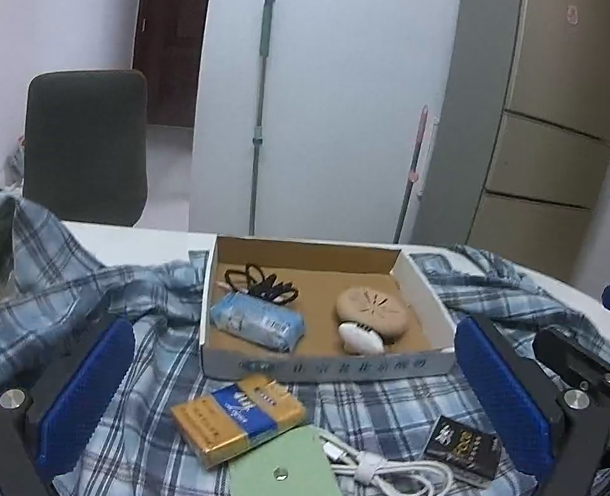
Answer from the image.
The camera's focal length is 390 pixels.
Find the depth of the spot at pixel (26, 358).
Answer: Depth: 21.5 centimeters.
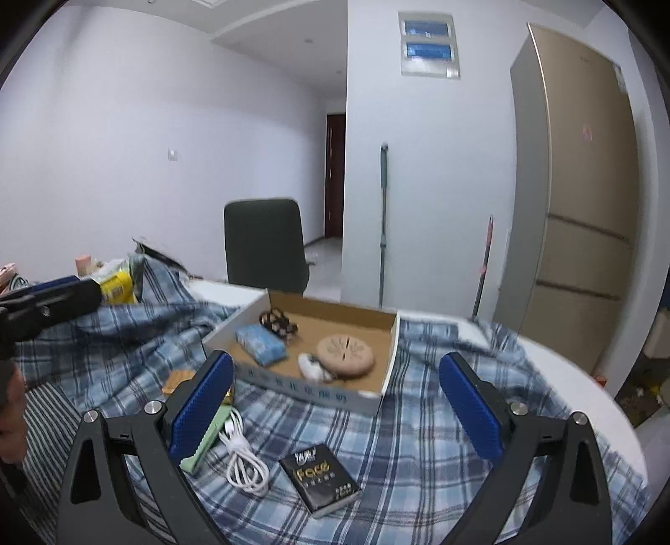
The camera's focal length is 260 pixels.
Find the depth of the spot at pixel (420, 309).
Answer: Depth: 147.4 centimeters.
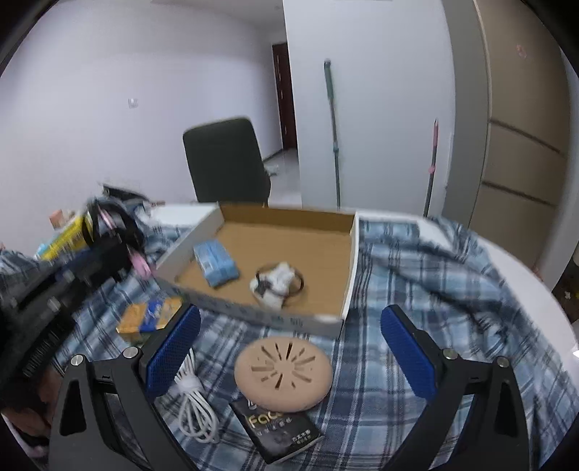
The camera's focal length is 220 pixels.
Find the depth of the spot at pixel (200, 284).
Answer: Depth: 28.4 centimeters.
